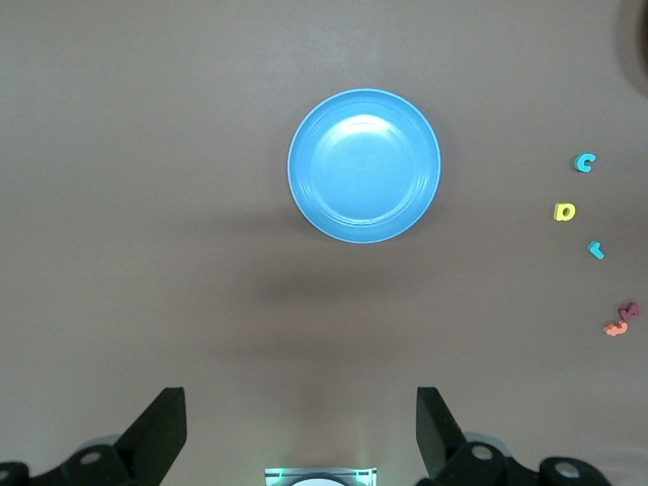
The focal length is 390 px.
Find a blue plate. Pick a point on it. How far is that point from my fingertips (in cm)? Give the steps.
Where the fingertips would meet: at (302, 395), depth ≈ 16.4 cm
Blue plate: at (362, 156), depth ≈ 51.9 cm
Forward = object depth − fingertip depth = 51.9 − 16.4 = 35.5 cm
Right of the fingertips ≈ 5.8 cm
Down from the fingertips ≈ -18.3 cm
Distance = √(forward² + right² + down²) = √(35.5² + 5.8² + (-18.3)²) = 40.4 cm
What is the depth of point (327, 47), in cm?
48.7
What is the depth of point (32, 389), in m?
0.623
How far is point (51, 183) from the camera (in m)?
0.532
